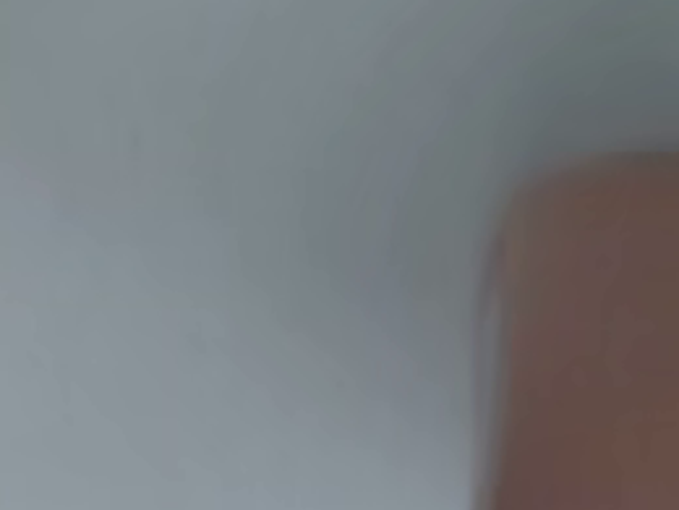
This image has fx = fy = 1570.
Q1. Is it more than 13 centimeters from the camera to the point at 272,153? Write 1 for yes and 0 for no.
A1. 1

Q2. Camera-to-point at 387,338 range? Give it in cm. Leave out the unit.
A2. 17.9

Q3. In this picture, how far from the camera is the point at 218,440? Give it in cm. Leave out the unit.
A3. 18.4

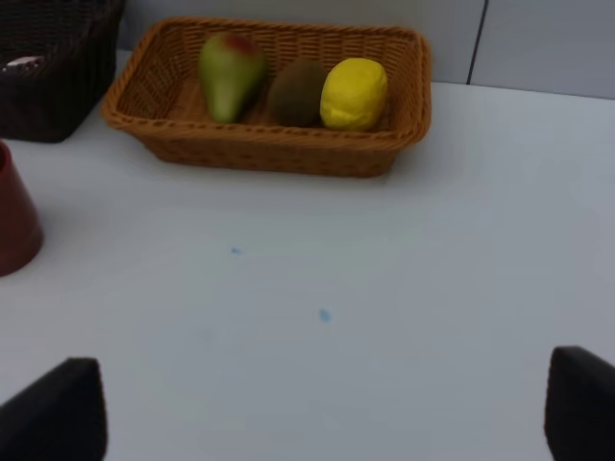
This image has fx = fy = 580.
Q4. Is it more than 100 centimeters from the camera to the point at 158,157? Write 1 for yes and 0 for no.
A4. 0

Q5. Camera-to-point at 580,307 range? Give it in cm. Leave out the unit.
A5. 45.5

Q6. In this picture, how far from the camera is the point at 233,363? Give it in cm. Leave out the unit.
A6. 42.7

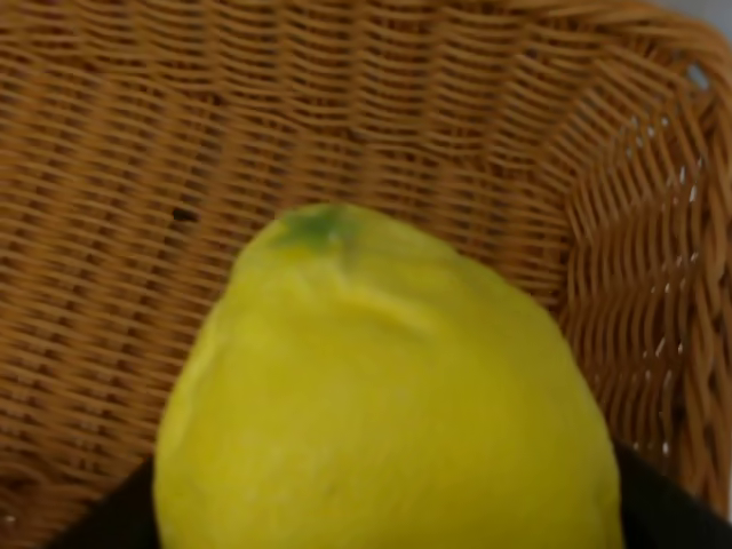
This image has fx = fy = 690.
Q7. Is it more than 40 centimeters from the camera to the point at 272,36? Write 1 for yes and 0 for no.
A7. 0

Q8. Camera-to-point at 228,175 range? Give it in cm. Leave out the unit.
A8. 24.5

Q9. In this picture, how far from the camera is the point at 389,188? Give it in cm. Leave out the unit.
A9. 24.6

